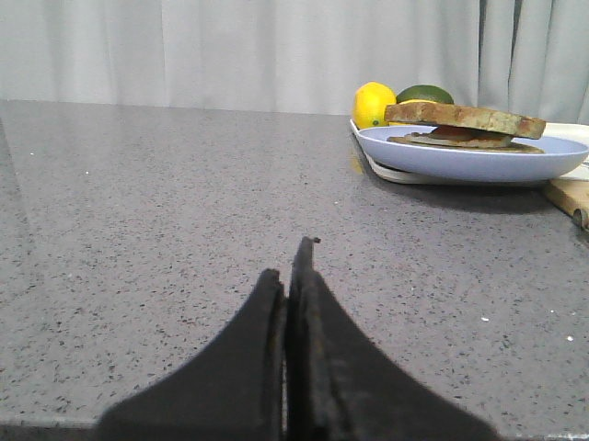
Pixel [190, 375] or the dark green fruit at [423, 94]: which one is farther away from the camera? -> The dark green fruit at [423, 94]
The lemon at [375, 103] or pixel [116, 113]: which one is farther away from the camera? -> Pixel [116, 113]
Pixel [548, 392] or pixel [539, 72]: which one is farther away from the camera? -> Pixel [539, 72]
